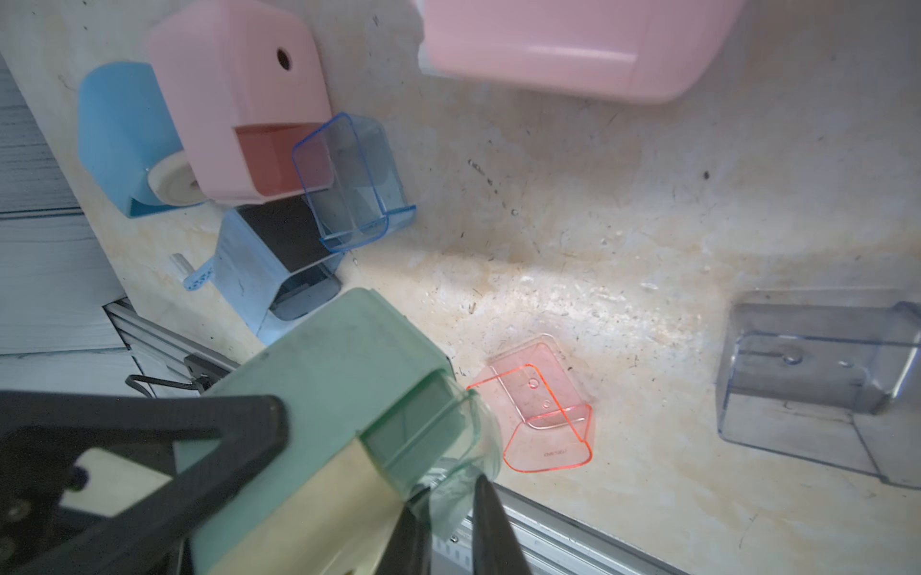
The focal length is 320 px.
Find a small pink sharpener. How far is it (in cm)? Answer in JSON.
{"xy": [234, 58], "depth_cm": 13.5}
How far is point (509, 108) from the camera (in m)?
0.143
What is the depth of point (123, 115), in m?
0.186
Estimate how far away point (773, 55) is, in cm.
10.3
